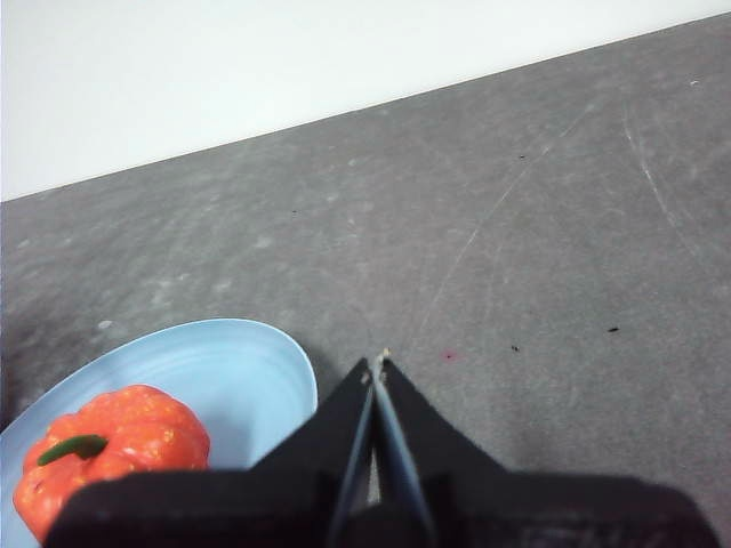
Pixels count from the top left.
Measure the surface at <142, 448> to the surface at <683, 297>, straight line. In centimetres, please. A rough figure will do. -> 28cm.
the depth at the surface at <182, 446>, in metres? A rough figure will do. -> 0.23m.
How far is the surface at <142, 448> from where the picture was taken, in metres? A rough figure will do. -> 0.22m.
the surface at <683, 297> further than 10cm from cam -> Yes.
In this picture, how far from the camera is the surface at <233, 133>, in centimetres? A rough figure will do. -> 76cm.
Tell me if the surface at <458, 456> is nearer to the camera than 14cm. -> Yes.
